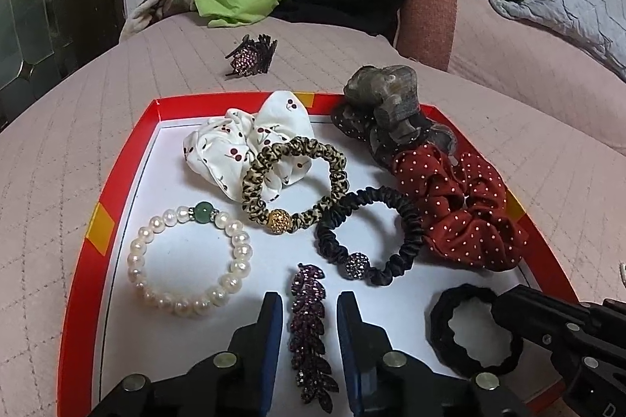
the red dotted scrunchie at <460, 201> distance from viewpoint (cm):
17
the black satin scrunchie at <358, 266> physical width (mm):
55
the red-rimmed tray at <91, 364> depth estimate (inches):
4
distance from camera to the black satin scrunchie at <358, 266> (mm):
151
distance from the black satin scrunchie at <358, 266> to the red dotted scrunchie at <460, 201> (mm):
78
